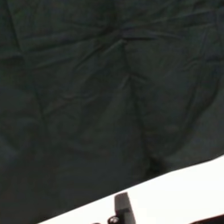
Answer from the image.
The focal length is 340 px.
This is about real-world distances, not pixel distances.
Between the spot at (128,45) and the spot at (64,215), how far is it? about 11.8 in
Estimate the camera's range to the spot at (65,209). about 22.1 in
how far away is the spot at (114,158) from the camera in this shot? about 23.0 in
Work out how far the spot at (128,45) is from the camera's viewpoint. about 22.8 in
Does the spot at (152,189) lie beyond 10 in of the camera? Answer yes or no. yes
